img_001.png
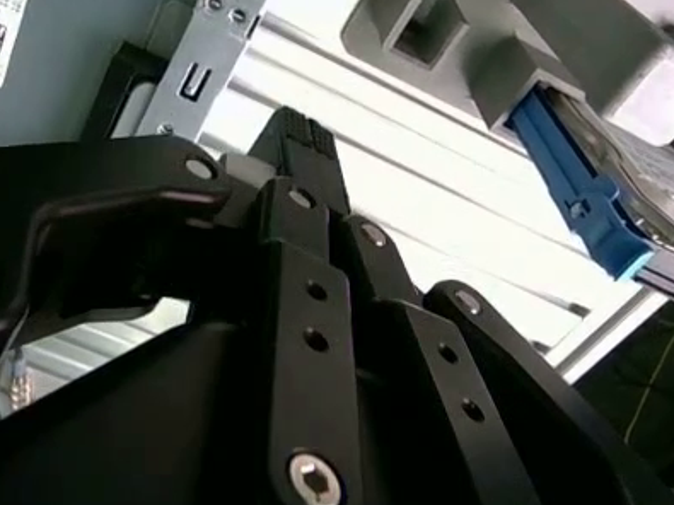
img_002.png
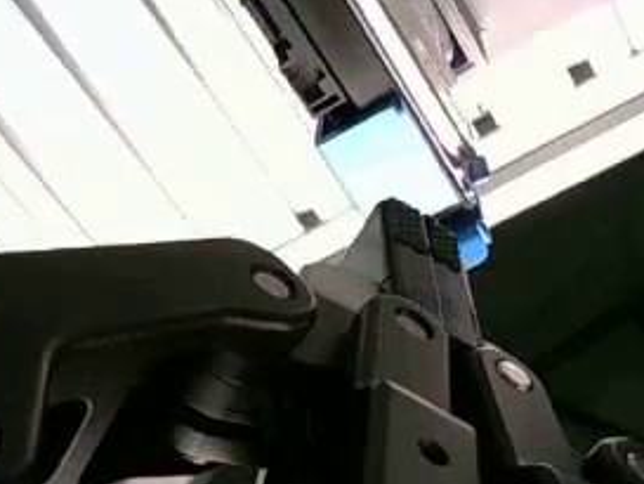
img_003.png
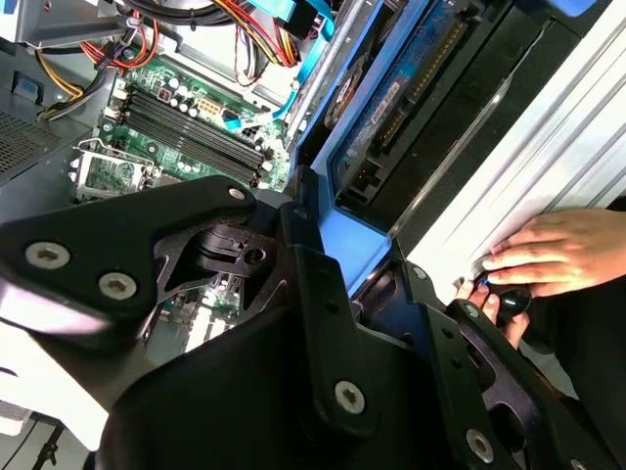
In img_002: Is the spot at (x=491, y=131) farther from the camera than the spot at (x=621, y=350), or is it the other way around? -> The spot at (x=621, y=350)
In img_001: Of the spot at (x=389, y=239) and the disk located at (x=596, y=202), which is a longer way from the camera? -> The disk located at (x=596, y=202)
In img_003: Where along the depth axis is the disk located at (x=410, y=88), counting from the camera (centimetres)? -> Around 12.0 cm
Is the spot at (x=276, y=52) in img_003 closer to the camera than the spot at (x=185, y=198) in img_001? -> No
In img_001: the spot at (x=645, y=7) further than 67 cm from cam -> No
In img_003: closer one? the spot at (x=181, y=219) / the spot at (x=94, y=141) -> The spot at (x=181, y=219)
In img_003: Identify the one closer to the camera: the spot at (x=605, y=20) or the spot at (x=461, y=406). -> The spot at (x=461, y=406)
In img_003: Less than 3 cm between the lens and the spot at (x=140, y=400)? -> No
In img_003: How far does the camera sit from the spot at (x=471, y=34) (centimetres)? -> Around 11.0 cm
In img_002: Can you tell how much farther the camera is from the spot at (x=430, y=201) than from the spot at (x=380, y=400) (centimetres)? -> Around 10.5 cm
